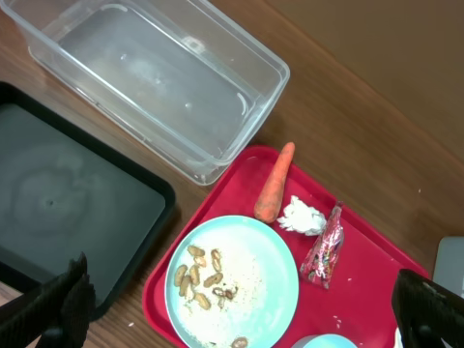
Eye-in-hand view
Q1. To look directly at the red snack wrapper, should a person sharing the camera's viewpoint turn left or right?
A1. right

Q2. When the gripper slides sideways to push the red snack wrapper, which side of the gripper trails, right or left, from the camera's view?
A2. left

